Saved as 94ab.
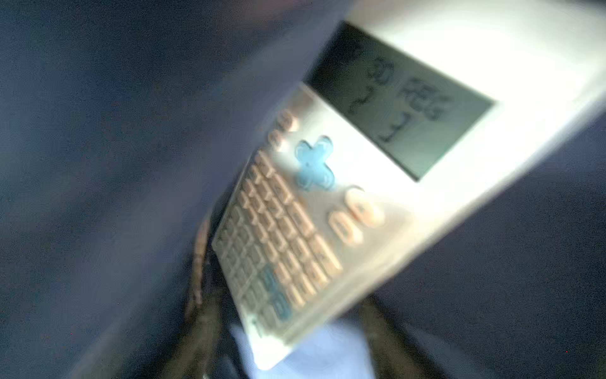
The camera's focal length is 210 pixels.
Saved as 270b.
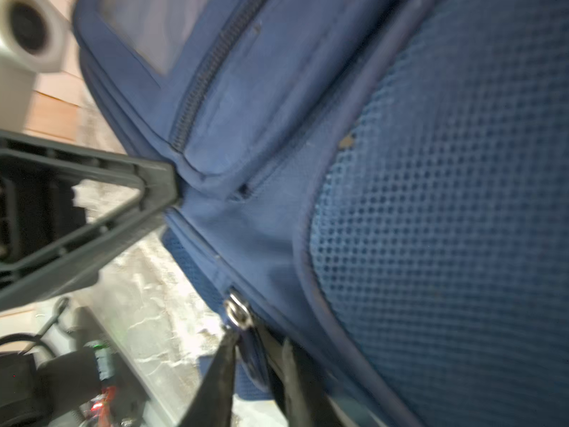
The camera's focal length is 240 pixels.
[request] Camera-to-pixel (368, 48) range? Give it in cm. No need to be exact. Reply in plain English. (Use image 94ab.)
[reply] Looking through the camera, pixel (368, 48) is about 7 cm away.
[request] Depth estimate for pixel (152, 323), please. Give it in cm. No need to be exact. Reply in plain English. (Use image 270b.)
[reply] Pixel (152, 323) appears at a camera distance of 27 cm.
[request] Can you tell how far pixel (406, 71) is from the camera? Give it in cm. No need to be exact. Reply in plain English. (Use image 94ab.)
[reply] The distance from the camera to pixel (406, 71) is 6 cm.
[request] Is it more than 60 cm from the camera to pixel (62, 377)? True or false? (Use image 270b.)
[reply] false
